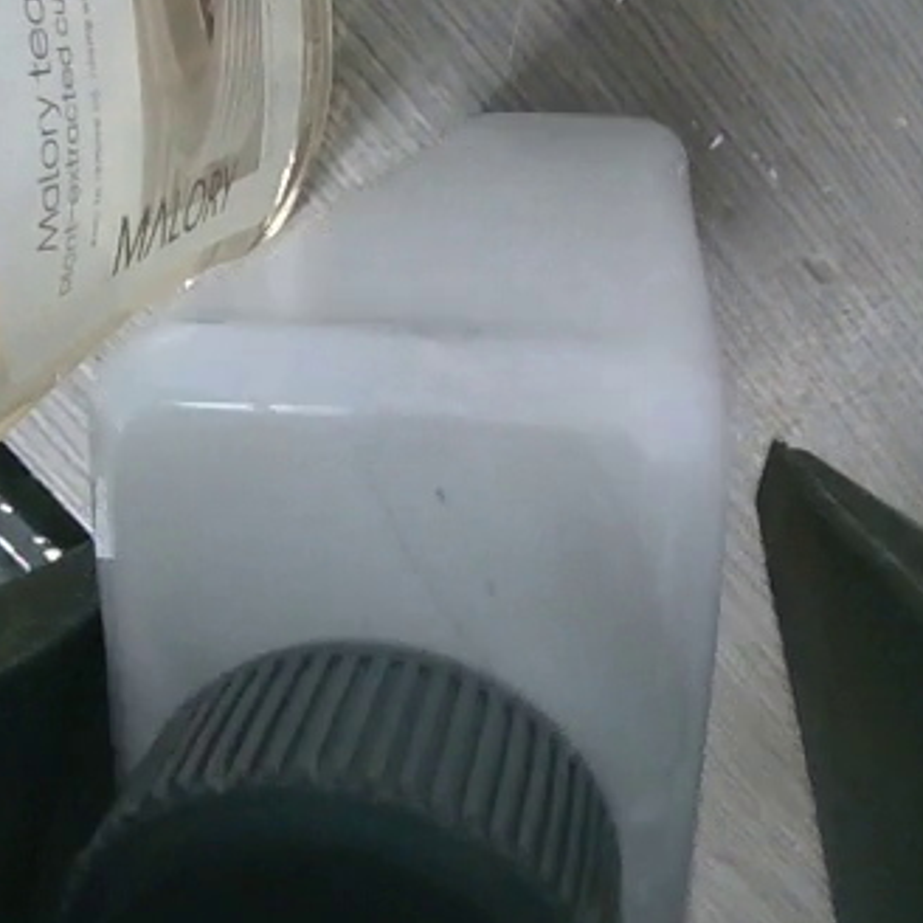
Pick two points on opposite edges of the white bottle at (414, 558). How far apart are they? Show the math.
True size ≈ 4.3 cm
Edge pixels: (102, 558), (718, 558)
Size in the image = 718 - 102 = 616 px
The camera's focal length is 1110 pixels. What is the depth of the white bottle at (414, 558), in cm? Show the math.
Depth = focal length × true size / size in the image = 1110 × 4.3 / 616 = 7.7 cm
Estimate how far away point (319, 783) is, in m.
0.063
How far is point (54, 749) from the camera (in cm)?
7.8
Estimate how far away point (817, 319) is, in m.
0.235
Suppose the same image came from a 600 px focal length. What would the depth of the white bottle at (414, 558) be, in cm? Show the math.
Depth = focal length × true size / size in the image = 600 × 4.3 / 616 = 4.2 cm
